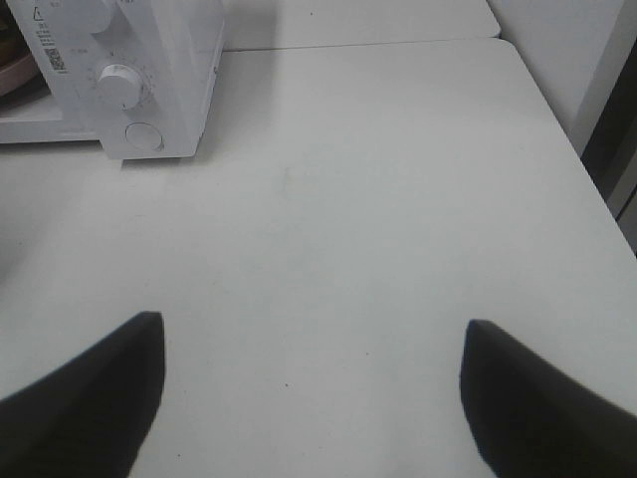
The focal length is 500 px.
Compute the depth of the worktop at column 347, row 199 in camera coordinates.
48.9 cm or so.
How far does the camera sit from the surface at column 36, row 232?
It's roughly 48.2 cm from the lens.
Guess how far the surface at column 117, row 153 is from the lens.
Roughly 52.0 cm.
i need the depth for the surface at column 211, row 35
It's 61.6 cm away.
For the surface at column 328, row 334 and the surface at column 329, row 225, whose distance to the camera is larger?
It would be the surface at column 329, row 225.
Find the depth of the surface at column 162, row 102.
Roughly 47.6 cm.
